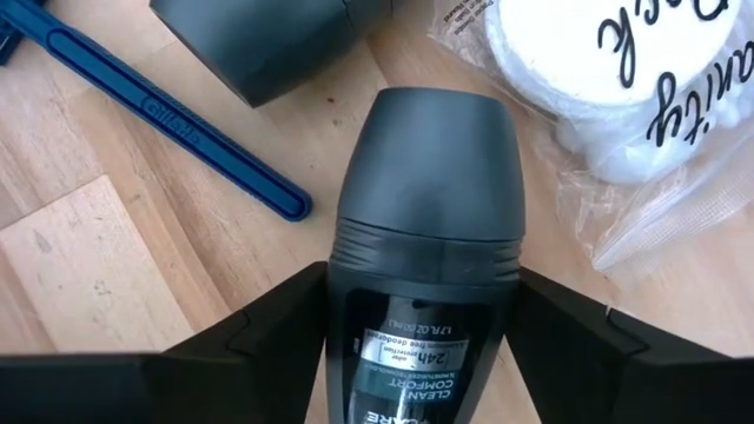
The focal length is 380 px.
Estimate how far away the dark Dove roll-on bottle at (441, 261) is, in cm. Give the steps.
True span ≈ 4.3 cm
Opposite edges: (332, 251), (517, 269)
Apparent span = √((517 − 332)² + (269 − 251)²) = 186 px
Depth = focal length × true span / apparent span = 380 × 4.3 / 186 = 8.8 cm
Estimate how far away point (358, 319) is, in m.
0.085
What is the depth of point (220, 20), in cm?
8.3
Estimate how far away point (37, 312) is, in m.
0.122
